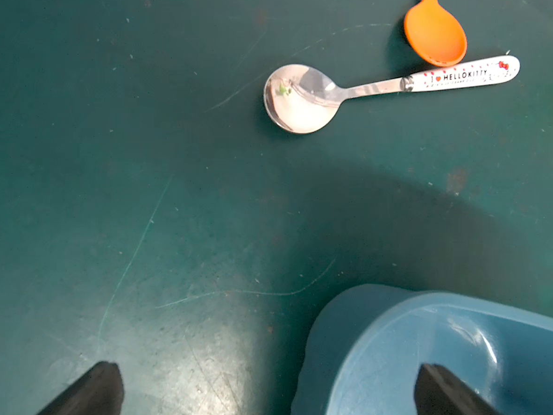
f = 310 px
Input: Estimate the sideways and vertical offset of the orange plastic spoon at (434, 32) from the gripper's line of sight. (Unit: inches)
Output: Move 4.0 inches right and 3.6 inches up.
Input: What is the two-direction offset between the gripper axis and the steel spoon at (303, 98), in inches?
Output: The move is 0.7 inches right and 2.4 inches up.
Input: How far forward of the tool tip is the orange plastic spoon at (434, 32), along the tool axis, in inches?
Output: Still 6.2 inches.
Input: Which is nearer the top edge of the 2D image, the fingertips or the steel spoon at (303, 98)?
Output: The steel spoon at (303, 98) is nearer the top of the 2D image than the fingertips.
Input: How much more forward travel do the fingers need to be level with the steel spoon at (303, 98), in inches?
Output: Estimated 4.5 inches.
